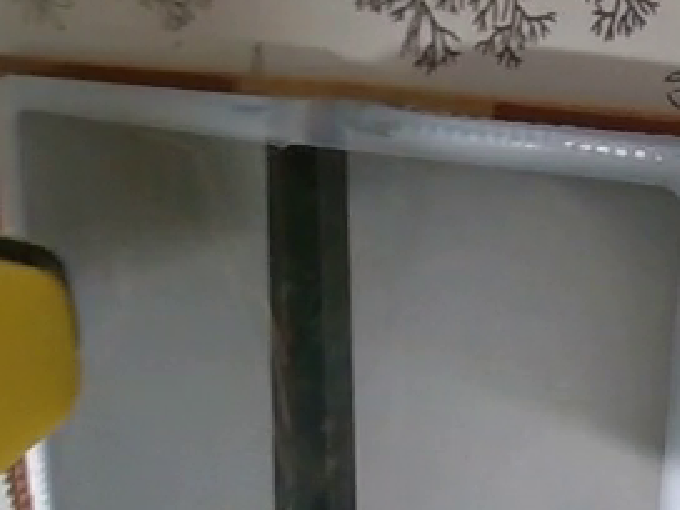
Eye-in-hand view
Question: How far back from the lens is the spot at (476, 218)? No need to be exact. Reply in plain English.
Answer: Estimated at 12 cm.

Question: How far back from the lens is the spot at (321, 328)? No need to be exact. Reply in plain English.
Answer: Estimated at 14 cm.

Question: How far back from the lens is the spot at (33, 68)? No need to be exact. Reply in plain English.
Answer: Estimated at 17 cm.

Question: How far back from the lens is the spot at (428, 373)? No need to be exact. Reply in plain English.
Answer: Estimated at 13 cm.

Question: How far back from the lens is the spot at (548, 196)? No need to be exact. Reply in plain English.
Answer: Estimated at 11 cm.

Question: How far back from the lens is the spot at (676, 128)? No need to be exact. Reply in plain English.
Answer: Estimated at 11 cm.

